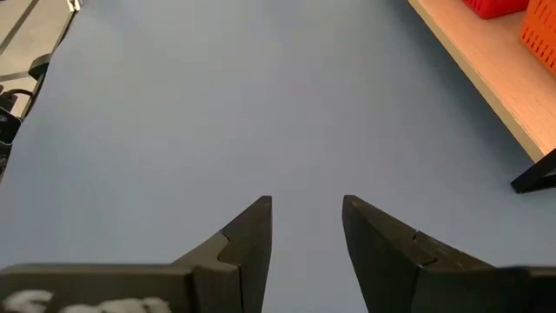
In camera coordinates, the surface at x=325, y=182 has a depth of 27.0 centimetres.
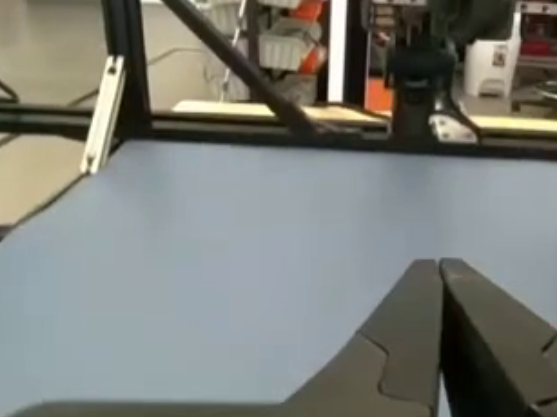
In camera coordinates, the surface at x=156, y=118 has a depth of 80.8 centimetres.
